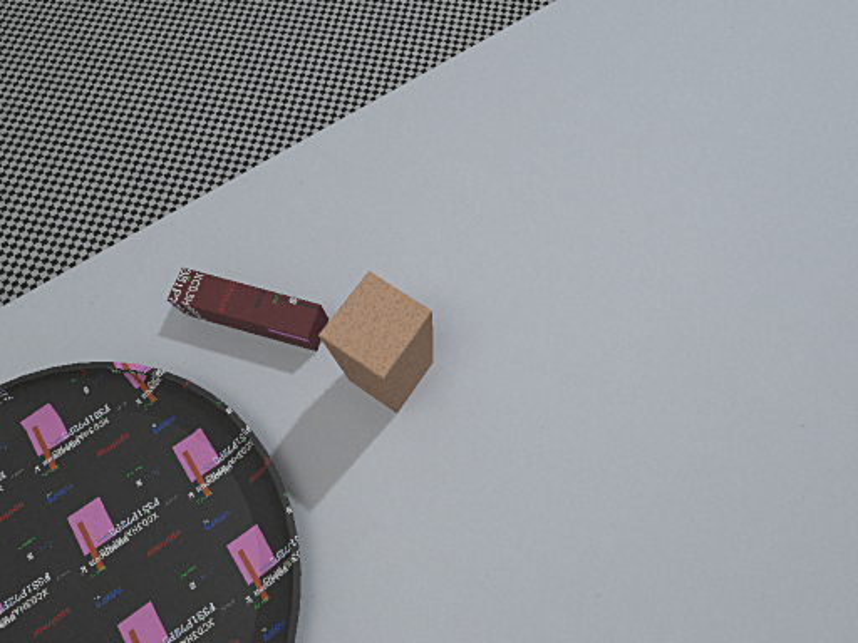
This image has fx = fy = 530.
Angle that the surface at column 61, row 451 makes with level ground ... 0°
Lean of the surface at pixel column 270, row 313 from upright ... 90°
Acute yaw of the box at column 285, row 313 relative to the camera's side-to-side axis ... 16°
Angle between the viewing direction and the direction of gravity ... 19°
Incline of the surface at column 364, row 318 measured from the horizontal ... 0°
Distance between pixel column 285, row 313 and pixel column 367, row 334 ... 10 cm
